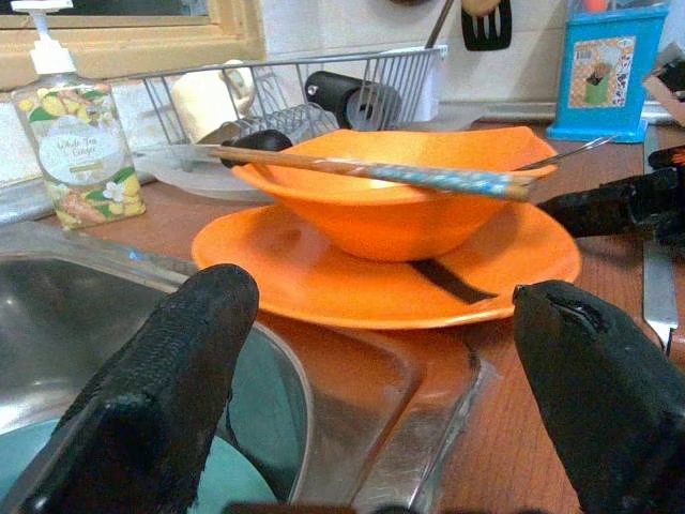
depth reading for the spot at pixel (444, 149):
331 mm
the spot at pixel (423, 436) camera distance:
155 mm
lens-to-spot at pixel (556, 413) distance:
81 mm
